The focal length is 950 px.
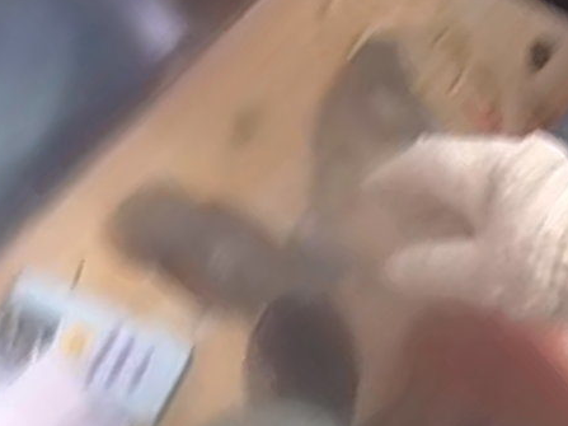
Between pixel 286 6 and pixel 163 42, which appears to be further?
pixel 163 42

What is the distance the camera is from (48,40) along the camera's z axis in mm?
1221

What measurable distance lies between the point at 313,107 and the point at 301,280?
0.602 feet

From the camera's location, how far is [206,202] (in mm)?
843

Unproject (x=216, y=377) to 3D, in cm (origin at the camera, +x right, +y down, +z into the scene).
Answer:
(-5.5, 13.3, 77.0)

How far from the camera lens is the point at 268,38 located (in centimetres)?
94.6

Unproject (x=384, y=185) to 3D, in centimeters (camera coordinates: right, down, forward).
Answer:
(5.0, -1.4, 46.9)

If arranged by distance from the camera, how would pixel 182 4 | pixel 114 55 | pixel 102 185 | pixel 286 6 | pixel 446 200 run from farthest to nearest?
pixel 182 4 → pixel 114 55 → pixel 286 6 → pixel 102 185 → pixel 446 200

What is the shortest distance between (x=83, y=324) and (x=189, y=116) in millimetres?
233

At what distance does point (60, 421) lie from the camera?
75.8 cm

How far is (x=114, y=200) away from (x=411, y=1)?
14.06 inches

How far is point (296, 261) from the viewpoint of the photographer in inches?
31.83

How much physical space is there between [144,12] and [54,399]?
64.7 cm

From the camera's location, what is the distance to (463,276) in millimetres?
424

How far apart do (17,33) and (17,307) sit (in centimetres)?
54.6

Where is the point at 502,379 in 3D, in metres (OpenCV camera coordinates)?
(0.173, 0.132, 0.750)

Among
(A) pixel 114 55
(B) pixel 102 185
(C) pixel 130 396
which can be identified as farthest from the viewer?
(A) pixel 114 55

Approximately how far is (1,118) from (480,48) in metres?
0.587

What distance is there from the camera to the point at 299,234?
820mm

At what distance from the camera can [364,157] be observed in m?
0.867

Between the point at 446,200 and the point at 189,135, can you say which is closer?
the point at 446,200

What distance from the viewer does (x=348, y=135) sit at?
0.880 m
